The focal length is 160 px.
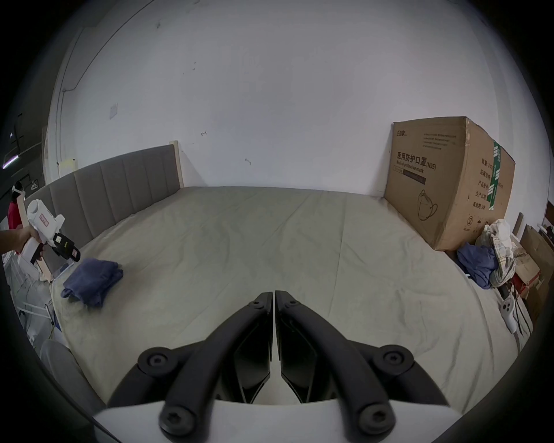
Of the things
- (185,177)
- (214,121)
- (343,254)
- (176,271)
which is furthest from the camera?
(185,177)

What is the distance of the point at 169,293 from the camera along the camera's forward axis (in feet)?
0.990

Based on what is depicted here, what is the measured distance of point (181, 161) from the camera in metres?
1.115

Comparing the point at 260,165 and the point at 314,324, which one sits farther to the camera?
the point at 260,165

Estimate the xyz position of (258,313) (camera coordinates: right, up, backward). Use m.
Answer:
(-0.010, -0.048, -0.078)

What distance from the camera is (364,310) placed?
0.273 metres

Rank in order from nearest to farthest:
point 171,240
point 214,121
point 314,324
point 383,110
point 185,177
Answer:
point 314,324 → point 171,240 → point 383,110 → point 214,121 → point 185,177

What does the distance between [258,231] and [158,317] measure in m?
0.395

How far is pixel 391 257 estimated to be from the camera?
41.1 cm

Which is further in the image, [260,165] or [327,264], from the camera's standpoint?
[260,165]

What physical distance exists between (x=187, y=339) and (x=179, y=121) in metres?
1.369

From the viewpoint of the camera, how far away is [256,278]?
36.4 cm

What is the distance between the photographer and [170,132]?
1.013m

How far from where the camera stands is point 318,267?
39.6 cm

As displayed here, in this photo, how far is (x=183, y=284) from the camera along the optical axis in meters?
0.333

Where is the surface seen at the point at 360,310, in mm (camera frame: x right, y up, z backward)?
(169, -178, -274)

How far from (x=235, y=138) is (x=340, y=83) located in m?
0.763

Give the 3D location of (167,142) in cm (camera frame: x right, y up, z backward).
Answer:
(-91.0, 66.0, -105.7)

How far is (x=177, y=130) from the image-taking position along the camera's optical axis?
1.000 m

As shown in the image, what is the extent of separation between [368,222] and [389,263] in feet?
0.850

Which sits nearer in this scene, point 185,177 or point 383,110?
point 383,110

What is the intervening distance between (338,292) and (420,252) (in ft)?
1.217

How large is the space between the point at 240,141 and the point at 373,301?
42.75 inches
